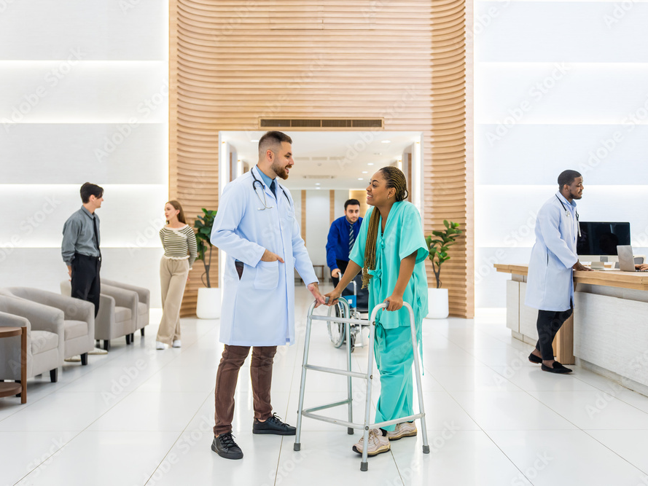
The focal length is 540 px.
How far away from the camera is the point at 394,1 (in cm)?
877

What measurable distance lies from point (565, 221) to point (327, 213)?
13312 millimetres

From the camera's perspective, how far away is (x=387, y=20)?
346 inches

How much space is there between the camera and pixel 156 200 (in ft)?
28.0

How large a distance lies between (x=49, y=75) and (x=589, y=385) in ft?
27.9

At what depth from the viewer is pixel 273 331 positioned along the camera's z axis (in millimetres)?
2945

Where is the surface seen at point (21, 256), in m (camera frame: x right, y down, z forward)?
(-4.67, 0.21, 8.43)

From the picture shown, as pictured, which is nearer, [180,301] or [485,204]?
[180,301]

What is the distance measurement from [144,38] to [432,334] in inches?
247

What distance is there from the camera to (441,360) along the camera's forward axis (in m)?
5.42

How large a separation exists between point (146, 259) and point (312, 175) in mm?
6485

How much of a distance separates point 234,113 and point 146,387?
5539 millimetres

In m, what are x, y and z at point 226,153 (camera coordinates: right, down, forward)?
(-1.71, -1.57, 9.57)

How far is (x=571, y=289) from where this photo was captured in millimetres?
4866

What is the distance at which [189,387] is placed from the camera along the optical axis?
4360 mm

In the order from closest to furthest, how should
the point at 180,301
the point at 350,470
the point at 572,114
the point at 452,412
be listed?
the point at 350,470
the point at 452,412
the point at 180,301
the point at 572,114

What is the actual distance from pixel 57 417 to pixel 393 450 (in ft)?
7.18

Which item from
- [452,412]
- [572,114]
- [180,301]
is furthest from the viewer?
[572,114]

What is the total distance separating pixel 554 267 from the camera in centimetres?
486

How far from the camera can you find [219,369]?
9.70 feet

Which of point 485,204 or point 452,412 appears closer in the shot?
point 452,412

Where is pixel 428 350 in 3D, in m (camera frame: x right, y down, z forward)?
(1.15, 1.18, 5.97)
